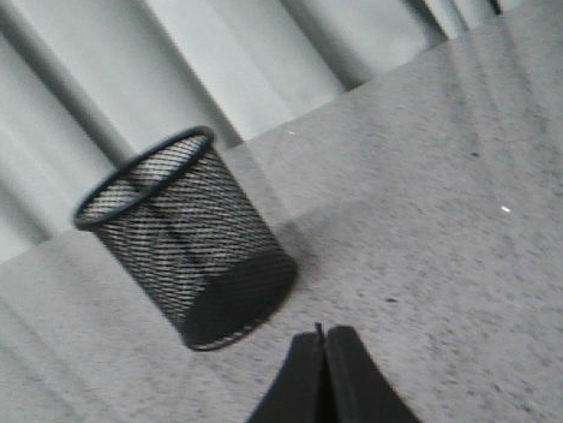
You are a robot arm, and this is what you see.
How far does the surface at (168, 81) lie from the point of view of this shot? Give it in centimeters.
65.7 cm

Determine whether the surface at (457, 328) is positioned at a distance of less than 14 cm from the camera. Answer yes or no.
no

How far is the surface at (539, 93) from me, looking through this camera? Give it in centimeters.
36.3 cm

